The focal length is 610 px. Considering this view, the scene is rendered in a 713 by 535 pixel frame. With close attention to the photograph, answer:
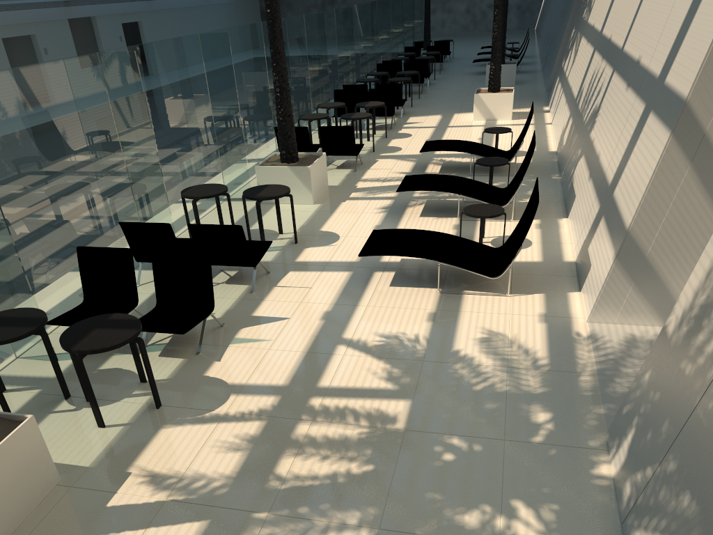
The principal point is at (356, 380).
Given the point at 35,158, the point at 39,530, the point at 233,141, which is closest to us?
the point at 39,530

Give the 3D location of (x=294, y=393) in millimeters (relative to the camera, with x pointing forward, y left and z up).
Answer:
(5692, 578, -126)

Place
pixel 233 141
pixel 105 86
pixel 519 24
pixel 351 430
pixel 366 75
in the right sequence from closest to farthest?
pixel 351 430 → pixel 105 86 → pixel 233 141 → pixel 366 75 → pixel 519 24

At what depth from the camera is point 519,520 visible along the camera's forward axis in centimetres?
424

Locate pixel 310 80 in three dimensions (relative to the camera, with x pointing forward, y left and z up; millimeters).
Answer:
(15039, 1130, 7430)

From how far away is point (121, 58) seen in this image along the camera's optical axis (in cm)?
736

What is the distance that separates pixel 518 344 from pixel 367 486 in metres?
2.57

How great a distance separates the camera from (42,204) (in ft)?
22.0

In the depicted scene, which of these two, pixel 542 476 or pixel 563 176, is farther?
pixel 563 176

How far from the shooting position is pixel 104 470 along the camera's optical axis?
491cm

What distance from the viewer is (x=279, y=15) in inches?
377

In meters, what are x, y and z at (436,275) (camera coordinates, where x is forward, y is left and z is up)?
(7.80, -1.02, 1.35)

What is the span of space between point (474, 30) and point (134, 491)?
4521cm

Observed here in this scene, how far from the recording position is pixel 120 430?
5.36 metres

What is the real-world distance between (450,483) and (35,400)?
403 cm

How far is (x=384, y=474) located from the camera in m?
4.71

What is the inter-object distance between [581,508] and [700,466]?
1117mm

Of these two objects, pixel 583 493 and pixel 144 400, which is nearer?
pixel 583 493

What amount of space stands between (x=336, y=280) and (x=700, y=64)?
4.38 m

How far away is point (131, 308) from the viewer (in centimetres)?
681

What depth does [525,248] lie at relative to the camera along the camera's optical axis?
27.6 ft

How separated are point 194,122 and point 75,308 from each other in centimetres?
446
